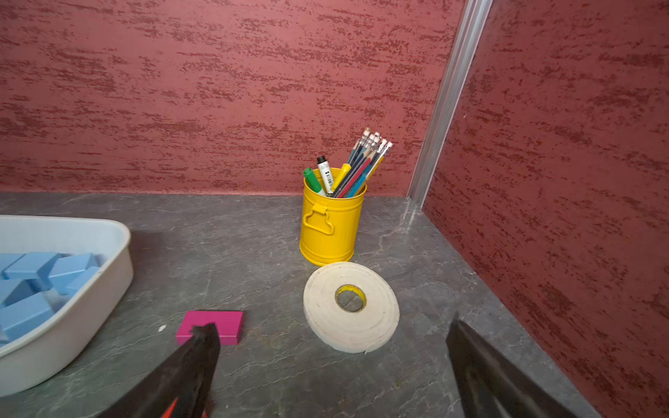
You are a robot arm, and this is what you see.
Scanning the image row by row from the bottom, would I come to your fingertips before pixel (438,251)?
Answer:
Yes.
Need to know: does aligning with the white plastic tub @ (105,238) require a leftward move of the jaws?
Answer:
yes
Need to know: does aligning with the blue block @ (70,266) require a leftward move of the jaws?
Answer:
yes
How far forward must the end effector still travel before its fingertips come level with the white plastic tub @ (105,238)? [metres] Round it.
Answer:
Around 0.18 metres forward.
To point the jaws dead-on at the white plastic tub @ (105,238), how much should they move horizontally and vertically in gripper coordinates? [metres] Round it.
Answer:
The gripper should go 0.28 metres left and 0.08 metres down.
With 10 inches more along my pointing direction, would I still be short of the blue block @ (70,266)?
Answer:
no
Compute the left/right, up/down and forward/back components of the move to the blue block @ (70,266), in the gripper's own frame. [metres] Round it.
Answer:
In the gripper's own frame, the offset from the fingertips to the blue block @ (70,266) is 0.30 metres left, 0.09 metres down and 0.14 metres forward.
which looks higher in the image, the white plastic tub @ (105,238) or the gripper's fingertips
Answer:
In the image, the white plastic tub @ (105,238) appears higher than the gripper's fingertips.
